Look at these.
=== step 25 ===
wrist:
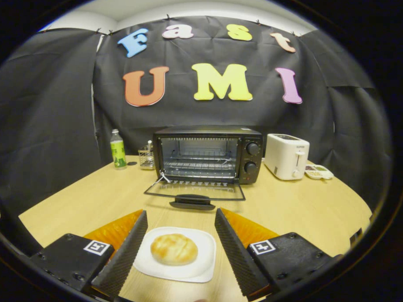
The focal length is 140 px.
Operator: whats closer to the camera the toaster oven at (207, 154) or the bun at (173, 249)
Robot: bun
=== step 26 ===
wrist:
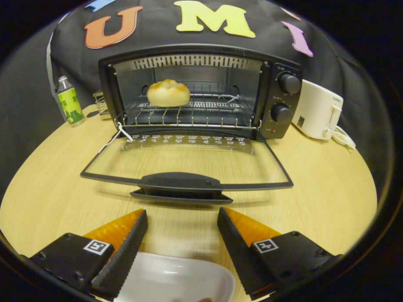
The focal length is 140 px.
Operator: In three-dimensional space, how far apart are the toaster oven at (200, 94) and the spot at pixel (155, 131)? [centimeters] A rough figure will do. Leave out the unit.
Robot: 22
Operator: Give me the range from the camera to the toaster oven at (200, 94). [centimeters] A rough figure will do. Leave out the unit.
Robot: 40
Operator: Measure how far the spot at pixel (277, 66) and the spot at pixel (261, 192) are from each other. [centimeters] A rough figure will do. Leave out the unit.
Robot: 22
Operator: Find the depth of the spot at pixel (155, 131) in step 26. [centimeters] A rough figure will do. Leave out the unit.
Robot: 26
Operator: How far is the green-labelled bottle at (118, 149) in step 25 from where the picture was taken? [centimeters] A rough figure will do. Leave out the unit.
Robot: 56
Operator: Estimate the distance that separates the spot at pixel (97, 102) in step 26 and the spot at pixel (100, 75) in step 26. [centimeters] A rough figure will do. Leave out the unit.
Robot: 20
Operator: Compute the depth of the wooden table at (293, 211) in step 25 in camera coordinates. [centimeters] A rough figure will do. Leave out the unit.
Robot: 26
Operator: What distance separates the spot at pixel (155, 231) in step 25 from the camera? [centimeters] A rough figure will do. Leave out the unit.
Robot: 23
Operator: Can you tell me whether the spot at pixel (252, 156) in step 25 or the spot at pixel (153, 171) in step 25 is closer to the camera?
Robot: spot at pixel (252, 156) in step 25
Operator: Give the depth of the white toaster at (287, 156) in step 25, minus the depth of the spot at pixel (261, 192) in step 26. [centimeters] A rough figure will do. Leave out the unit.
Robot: 27
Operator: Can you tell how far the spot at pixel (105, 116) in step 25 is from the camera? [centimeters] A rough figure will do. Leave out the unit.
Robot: 79
